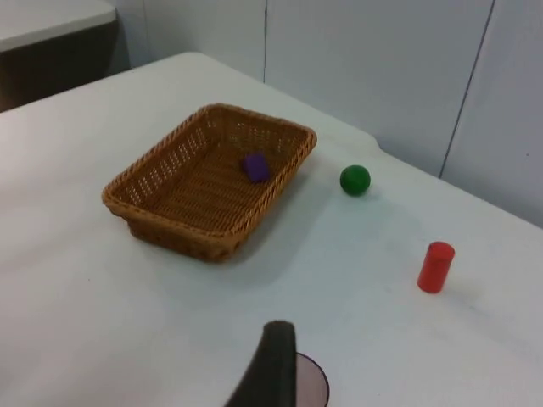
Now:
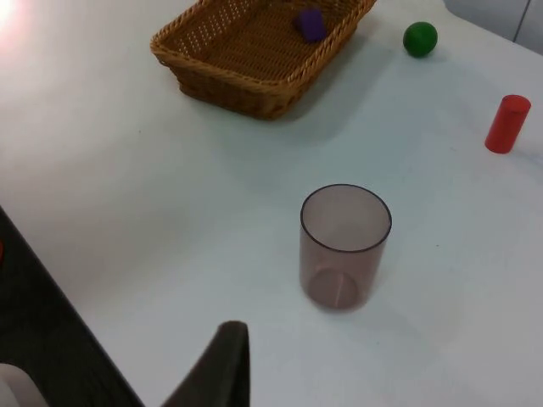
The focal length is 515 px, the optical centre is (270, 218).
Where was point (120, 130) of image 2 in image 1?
[69, 278]
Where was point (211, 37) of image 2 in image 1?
[162, 180]
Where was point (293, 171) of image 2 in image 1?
[240, 318]
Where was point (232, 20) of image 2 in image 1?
[182, 163]
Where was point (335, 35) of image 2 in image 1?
[277, 183]
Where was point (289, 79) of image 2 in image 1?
[234, 230]
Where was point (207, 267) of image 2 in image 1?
out of view
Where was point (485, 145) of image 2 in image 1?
[417, 284]
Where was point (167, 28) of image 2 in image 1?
[119, 178]
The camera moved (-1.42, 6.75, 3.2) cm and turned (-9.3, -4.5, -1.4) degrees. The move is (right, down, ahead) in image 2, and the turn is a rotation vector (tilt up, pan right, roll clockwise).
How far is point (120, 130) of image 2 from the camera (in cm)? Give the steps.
In image 1: (69, 278)
Lens distortion: small
Corrected for the turn = (69, 278) rotated by (9.3, 4.5, 1.4) degrees = (115, 189)
Disparity in y = 189 - 130 = 59 px
Pixels from centre = 189 - 218 = -29 px
Depth = (focal length * move down - pixels from centre * move ahead) / disparity = (515 * 6.75 - (-29) * 3.2) / 59 = (3476.25 - (-92.8)) / 59 = 3569.05 / 59 = 60.5 cm
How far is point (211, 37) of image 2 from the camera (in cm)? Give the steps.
In image 1: (162, 180)
Lens distortion: small
Corrected for the turn = (162, 180) rotated by (9.3, 4.5, 1.4) degrees = (203, 93)
Disparity in y = 93 - 37 = 56 px
Pixels from centre = 93 - 218 = -125 px
Depth = (focal length * move down - pixels from centre * move ahead) / disparity = (515 * 6.75 - (-125) * 3.2) / 56 = (3476.25 - (-400)) / 56 = 3876.25 / 56 = 69.2 cm
